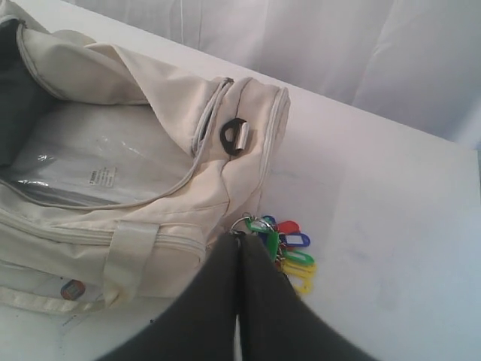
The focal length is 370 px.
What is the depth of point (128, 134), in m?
0.541
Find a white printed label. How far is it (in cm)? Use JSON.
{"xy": [102, 177], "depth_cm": 47.6}
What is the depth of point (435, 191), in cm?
65.5
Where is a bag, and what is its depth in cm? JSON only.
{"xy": [144, 154], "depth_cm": 52.1}
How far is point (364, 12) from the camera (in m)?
0.717
